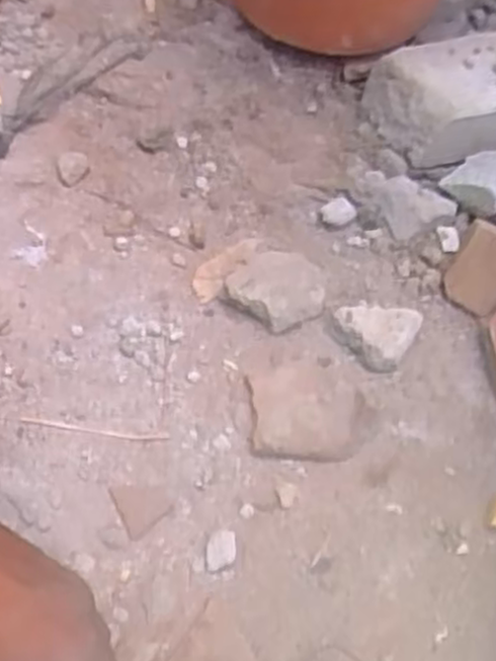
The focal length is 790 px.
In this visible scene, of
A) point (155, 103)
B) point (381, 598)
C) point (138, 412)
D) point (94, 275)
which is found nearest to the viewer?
point (381, 598)

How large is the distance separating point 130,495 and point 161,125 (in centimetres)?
27.4

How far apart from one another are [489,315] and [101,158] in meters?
0.286

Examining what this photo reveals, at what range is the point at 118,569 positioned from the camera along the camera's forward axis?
428 millimetres

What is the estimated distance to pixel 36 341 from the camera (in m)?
0.488

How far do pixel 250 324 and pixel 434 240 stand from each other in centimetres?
13.8

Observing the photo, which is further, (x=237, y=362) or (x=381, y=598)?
(x=237, y=362)

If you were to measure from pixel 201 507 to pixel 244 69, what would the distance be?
13.51 inches

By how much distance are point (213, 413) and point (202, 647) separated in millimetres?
137

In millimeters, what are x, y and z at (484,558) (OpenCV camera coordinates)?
(131, 127, 437)

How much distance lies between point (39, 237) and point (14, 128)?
0.095m

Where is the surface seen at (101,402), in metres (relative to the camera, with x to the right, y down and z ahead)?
(-0.088, 0.044, 0.469)

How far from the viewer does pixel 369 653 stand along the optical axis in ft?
1.321

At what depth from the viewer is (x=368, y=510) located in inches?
17.52

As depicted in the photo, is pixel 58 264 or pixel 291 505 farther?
pixel 58 264

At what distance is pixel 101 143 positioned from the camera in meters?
0.577

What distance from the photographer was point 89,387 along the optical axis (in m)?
0.473

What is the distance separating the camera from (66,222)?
537 millimetres

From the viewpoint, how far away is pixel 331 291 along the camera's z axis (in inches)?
20.19

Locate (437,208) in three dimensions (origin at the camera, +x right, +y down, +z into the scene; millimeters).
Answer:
(125, -79, 543)

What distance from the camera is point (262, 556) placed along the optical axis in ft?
1.418

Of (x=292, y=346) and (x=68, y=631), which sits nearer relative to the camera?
(x=68, y=631)

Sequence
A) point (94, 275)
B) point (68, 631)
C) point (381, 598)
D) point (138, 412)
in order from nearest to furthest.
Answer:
point (68, 631), point (381, 598), point (138, 412), point (94, 275)
